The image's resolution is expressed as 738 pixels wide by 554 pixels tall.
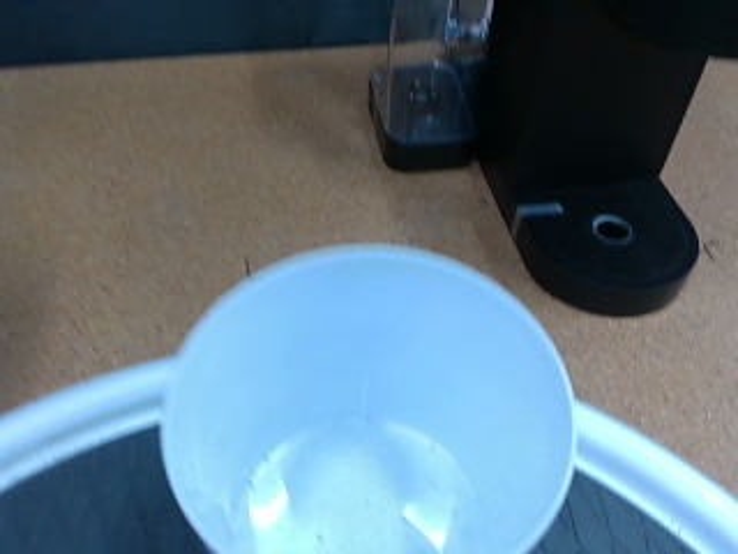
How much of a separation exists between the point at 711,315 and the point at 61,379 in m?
0.424

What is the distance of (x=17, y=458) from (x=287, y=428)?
0.074m

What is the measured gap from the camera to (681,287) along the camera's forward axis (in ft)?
1.599

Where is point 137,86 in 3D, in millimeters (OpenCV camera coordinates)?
(-221, -173, 647)

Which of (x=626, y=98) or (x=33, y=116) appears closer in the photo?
(x=626, y=98)

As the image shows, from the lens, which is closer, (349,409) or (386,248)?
(349,409)

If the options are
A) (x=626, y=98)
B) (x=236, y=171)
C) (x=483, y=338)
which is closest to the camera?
(x=483, y=338)

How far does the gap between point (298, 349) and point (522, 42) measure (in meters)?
0.370

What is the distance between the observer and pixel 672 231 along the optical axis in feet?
1.638

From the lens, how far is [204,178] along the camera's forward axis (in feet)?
1.844

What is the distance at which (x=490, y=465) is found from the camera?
6.70 inches

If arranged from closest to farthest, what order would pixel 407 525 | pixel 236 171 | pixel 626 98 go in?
pixel 407 525 → pixel 626 98 → pixel 236 171

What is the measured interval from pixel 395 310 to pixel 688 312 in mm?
389

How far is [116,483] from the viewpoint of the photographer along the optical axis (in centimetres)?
19.6

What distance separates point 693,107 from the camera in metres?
0.670

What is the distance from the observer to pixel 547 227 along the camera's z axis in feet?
1.635

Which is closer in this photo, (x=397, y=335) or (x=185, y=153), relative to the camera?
(x=397, y=335)

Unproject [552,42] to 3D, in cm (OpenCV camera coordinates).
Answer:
(10.5, -14.3, 43.5)

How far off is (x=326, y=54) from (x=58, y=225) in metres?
0.317

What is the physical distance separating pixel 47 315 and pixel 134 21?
1.080 feet

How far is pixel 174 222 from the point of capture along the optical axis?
1.722 feet

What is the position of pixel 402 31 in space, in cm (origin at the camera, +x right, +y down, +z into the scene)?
(1.6, -18.3, 52.8)

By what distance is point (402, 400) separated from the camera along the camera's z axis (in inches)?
7.36
